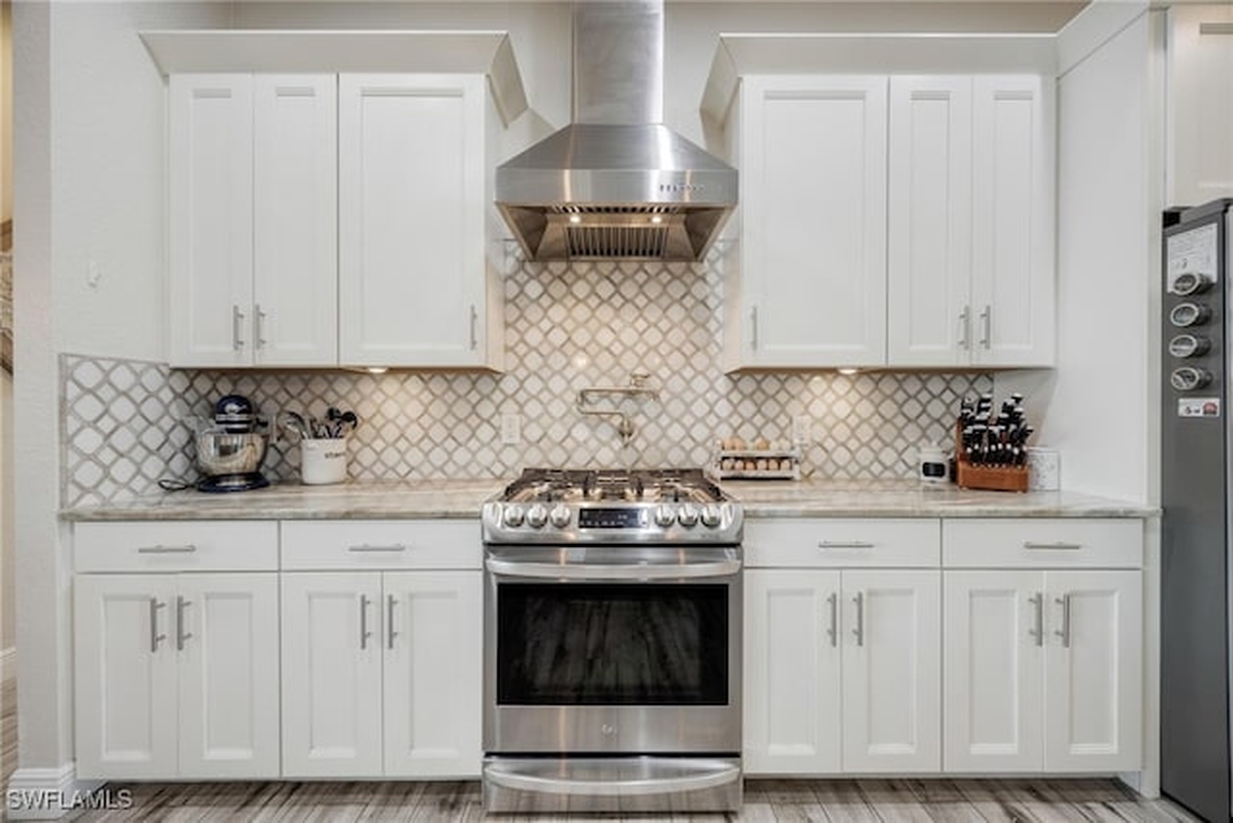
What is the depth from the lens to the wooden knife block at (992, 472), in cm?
243.9
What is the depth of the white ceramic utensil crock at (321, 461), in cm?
262.1
